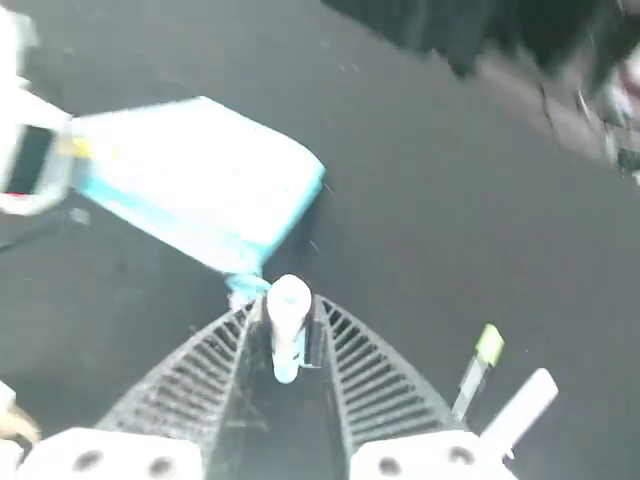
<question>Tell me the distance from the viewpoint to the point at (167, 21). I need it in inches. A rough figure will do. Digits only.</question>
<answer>19</answer>
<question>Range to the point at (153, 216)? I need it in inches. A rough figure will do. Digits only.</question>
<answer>10</answer>
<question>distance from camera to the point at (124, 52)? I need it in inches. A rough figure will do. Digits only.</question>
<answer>18</answer>
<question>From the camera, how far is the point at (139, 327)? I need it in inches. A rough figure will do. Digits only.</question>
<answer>13</answer>
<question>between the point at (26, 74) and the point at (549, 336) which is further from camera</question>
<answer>point at (26, 74)</answer>
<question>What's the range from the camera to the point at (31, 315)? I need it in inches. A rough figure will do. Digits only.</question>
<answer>13</answer>
